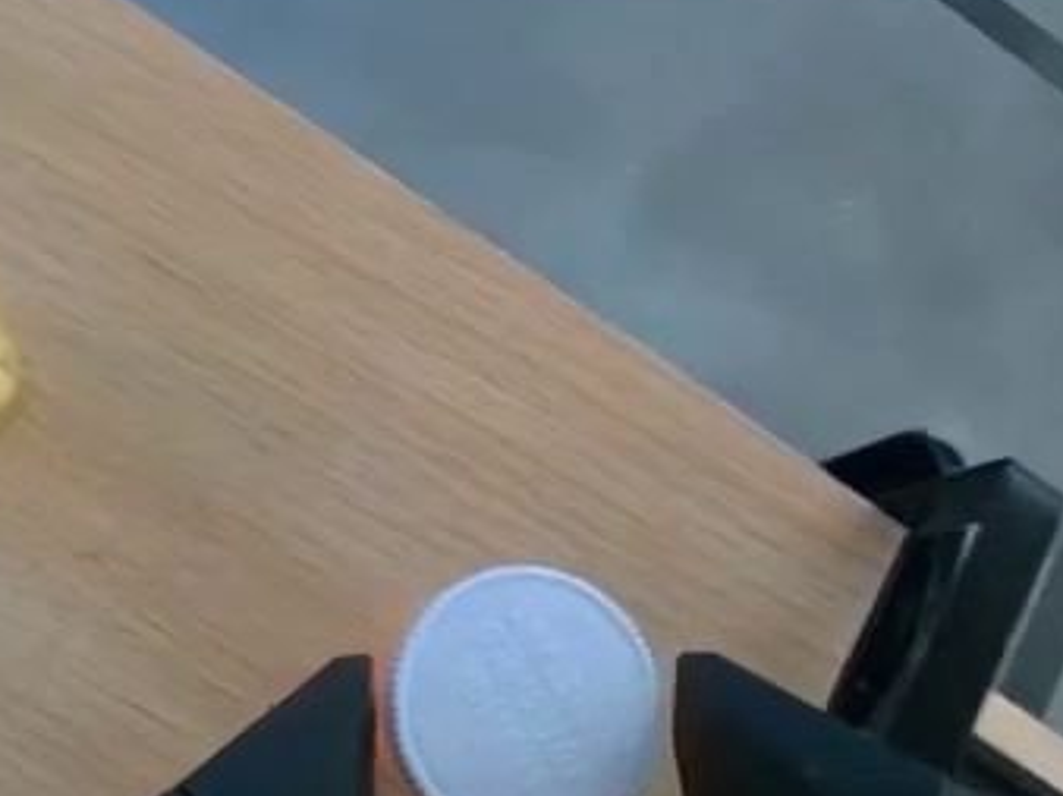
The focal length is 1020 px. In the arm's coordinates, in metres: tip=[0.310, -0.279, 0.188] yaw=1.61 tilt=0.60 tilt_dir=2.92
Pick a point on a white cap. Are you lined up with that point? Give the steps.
White cap: pixel (526, 662)
Going straight down, the gripper lands at: (542, 695)
Offset right in the image ≈ -0.005 m
Offset up in the image ≈ 0.002 m
Image right, in the arm's axes = (cos(yaw), sin(yaw)) = (cos(1.61), sin(1.61)) = (-0.039, 0.999)
Image up, in the arm's axes = (-sin(yaw), cos(yaw)) = (-0.999, -0.039)
Move = offset right × image right + offset up × image up = -0.005 × (-0.039, 0.999) + 0.002 × (-0.999, -0.039) = (-0.002, -0.005) m
New position = tip + move = (0.310, -0.279) + (-0.002, -0.005) = (0.308, -0.284) m
Length of the move = √((-0.002)² + (-0.005)²) = 0.005 m
Lined up (within 0.02 m)? 0.005 < 0.02, so yes
